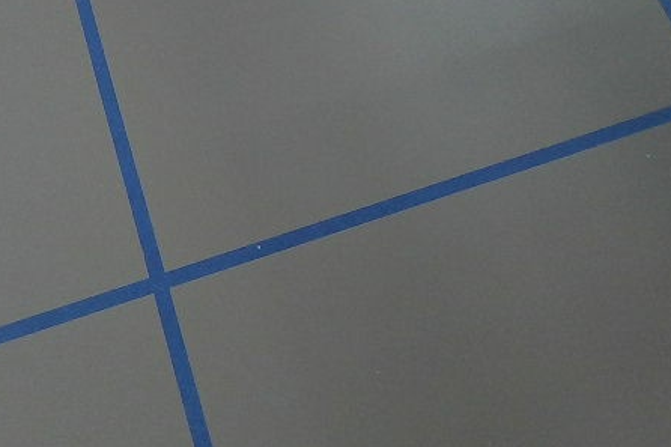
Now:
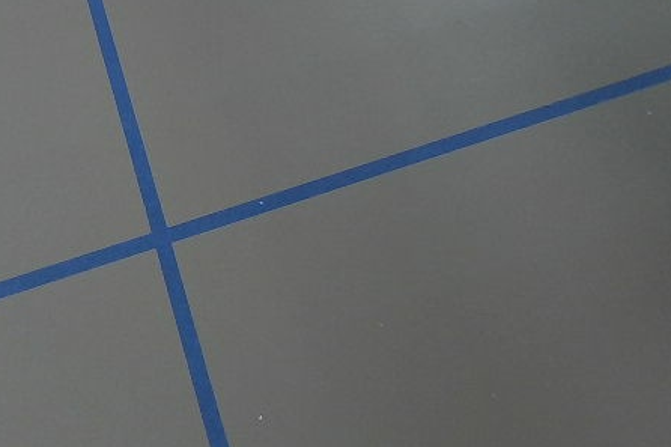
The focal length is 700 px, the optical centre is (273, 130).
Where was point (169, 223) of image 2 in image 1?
[167, 268]
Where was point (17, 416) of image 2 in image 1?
out of view
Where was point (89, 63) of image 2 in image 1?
[88, 104]
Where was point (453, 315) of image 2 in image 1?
[451, 362]
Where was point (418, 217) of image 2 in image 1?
[417, 262]
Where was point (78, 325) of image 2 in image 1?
[77, 372]
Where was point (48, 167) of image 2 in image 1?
[47, 211]
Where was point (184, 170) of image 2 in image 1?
[182, 214]
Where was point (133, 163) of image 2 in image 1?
[131, 206]
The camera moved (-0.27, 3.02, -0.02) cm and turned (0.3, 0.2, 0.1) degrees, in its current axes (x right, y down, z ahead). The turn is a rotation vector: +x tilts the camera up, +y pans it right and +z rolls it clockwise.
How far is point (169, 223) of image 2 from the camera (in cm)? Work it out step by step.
Same point in image 1: (167, 268)
Lens distortion: small
Without the rotation = (167, 268) rotated by (-0.3, -0.2, -0.1) degrees = (165, 272)
Parallax in y = 272 - 223 = 49 px
Pixels from centre = 272 - 130 = 142 px
Depth = (focal length * move down - pixels from centre * move ahead) / parallax = (700 * 3.02 - 142 * (-0.02)) / 49 = (2114 - (-2.84)) / 49 = 2116.84 / 49 = 43.2 cm
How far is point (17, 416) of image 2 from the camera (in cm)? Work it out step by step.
Same point in image 1: out of view, so can't triangulate
Depth by eye: about 39.9 cm
